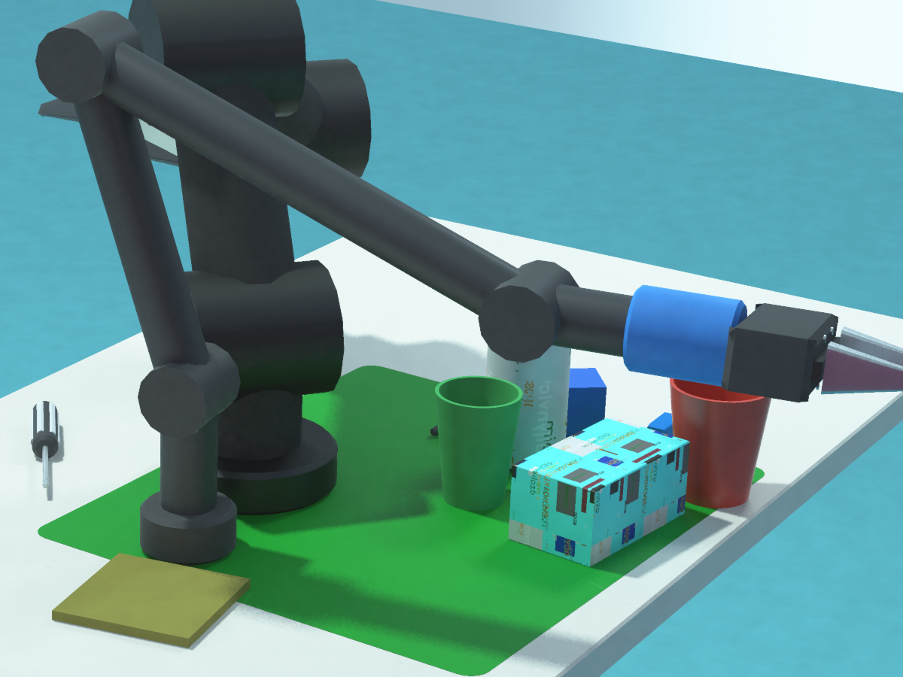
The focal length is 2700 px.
<question>What is the distance between the camera and the cup at pixel [476, 438]? (Unit: metres)</question>
<answer>About 2.04 m</answer>
<question>How far is the cup at pixel [476, 438] located from the screwdriver at pixel [44, 434]? (Unit: metres)</question>
<answer>About 0.35 m</answer>
<question>depth from camera for the spot at [665, 468]
(Unit: metres)</question>
<answer>About 2.04 m</answer>
<question>From the camera, how far is the tile at pixel [152, 599]? (Unit: metres)</question>
<answer>About 1.88 m</answer>
<question>which is nearer, the spot at [551, 449] or the spot at [631, 341]</question>
<answer>The spot at [631, 341]</answer>
